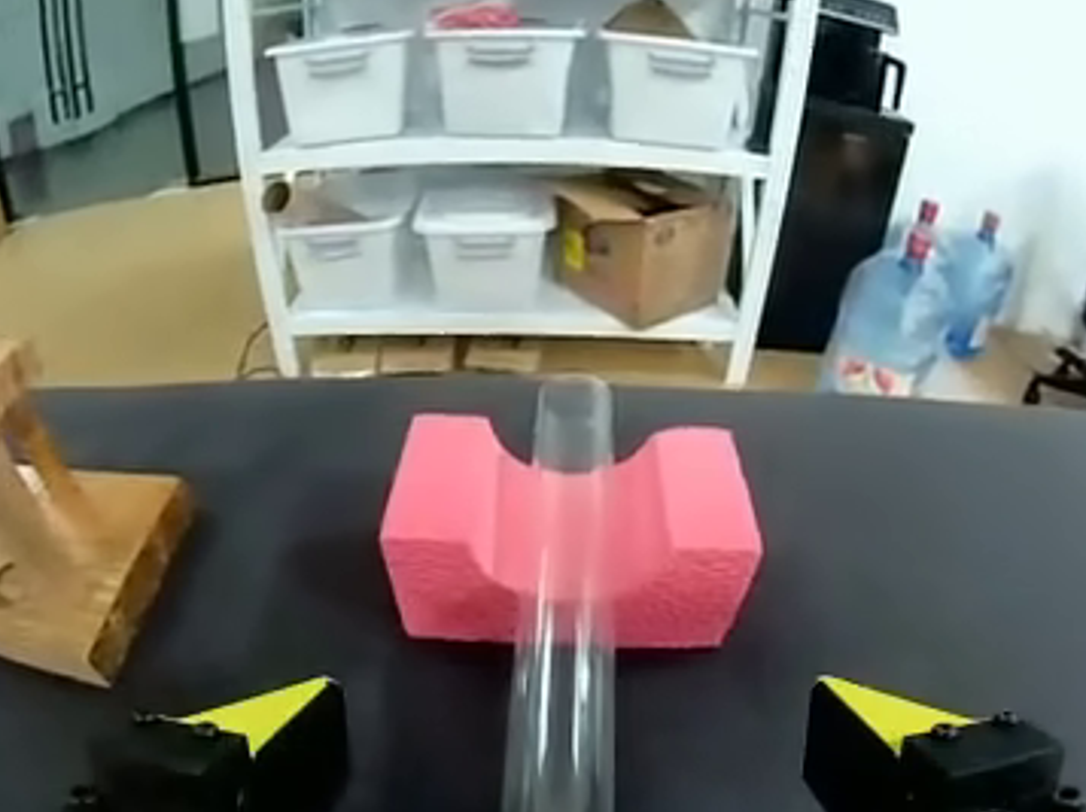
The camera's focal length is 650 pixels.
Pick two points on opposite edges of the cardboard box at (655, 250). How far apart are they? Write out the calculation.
True span ≈ 39.3 cm
Opposite edges: (561, 250), (728, 250)
Span in pixels = 728 - 561 = 167 px
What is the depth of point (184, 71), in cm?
228.0
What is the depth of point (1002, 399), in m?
1.653
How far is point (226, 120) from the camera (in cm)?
252.7
